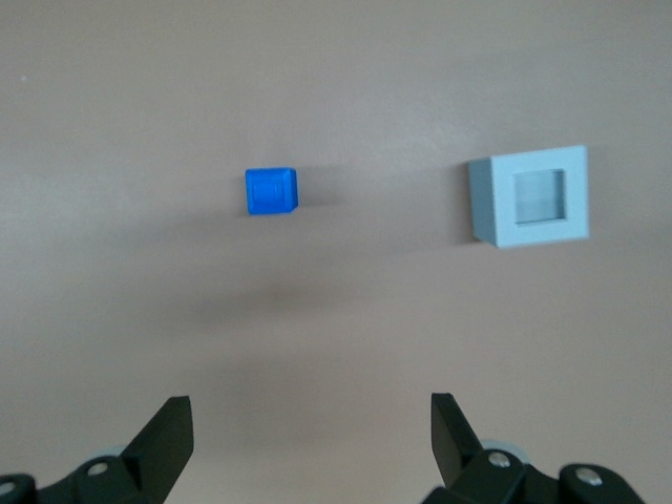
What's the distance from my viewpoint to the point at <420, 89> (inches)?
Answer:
17.8 inches.
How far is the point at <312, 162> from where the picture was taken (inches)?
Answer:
18.4 inches.
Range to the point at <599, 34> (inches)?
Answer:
17.4 inches.
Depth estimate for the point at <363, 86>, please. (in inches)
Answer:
17.9 inches.
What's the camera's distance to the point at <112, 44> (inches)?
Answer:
17.8 inches.
